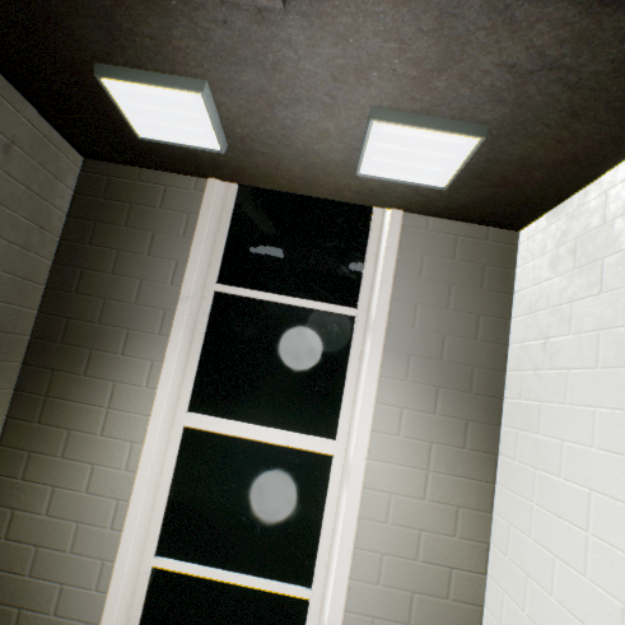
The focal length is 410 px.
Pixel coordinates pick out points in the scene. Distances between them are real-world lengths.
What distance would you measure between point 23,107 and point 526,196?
2807 millimetres

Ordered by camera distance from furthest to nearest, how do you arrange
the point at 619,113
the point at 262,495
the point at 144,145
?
the point at 262,495
the point at 144,145
the point at 619,113

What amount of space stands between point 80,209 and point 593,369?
3076mm

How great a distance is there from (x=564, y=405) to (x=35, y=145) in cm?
315

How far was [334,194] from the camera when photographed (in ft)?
8.70

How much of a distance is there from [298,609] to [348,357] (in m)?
1.56

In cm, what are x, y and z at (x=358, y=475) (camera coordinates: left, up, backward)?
(-27, -97, -245)

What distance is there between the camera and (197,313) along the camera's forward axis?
275 cm

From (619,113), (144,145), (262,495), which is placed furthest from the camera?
(262,495)

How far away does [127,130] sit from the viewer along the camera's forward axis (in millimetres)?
2294

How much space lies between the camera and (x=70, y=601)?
2323 millimetres

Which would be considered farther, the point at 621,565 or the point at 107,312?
the point at 107,312

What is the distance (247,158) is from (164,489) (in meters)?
2.12

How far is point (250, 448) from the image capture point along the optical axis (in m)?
2.66

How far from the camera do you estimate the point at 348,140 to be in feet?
6.70

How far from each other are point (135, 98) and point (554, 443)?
2.60m

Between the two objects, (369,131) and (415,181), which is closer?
(369,131)

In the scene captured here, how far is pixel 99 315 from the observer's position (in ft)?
8.48

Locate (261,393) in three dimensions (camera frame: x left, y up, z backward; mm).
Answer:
(344, -540, -2717)

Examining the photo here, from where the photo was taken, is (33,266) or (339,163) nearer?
(339,163)

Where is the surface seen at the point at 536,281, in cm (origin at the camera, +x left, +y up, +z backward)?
(-130, 18, -242)

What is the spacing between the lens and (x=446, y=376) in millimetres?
2578

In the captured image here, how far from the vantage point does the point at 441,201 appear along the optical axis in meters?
2.51
